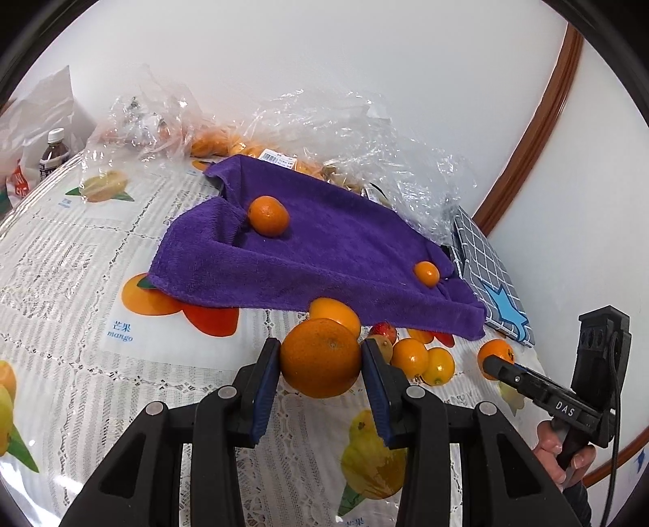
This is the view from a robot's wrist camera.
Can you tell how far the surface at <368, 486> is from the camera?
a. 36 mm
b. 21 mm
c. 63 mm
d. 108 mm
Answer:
d
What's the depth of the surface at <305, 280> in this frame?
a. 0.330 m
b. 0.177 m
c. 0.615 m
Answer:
b
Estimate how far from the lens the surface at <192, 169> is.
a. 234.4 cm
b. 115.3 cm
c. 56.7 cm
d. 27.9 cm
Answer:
d
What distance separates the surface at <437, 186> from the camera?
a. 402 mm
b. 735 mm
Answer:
a
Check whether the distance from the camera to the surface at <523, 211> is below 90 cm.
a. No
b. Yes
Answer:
b
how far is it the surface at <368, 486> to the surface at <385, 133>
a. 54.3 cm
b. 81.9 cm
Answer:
a
